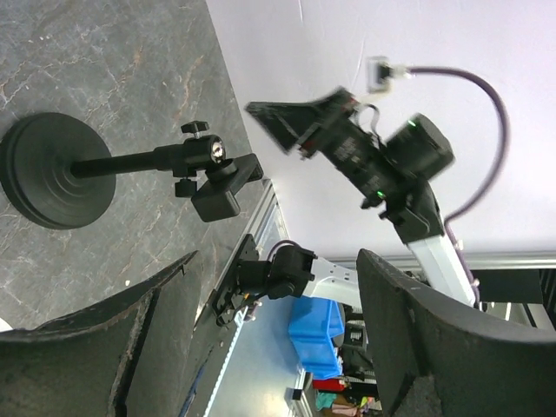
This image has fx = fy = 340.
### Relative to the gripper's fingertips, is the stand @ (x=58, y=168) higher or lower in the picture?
higher

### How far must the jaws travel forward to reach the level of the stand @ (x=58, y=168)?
~0.15 m

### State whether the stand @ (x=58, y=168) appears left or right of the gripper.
left

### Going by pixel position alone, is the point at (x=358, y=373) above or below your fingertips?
below

